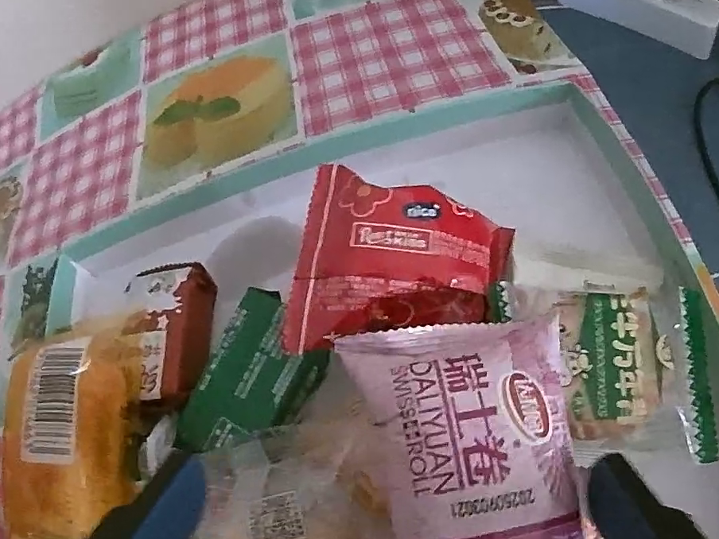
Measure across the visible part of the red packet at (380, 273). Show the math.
Real size ≈ 6.8 cm
Endpoints: (299, 255), (485, 297)
Apparent size = √((485 - 299)² + (297 - 255)²) = 191 px
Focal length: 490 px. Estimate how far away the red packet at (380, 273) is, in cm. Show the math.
Distance from the camera = focal length · real size / apparent size = 490 · 6.8 / 191 = 17.4 cm
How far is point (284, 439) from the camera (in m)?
0.15
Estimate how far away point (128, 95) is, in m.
0.32
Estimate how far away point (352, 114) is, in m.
0.26
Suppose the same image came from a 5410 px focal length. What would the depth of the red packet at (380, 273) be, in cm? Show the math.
Distance from the camera = focal length · real size / apparent size = 5410 · 6.8 / 191 = 192.6 cm
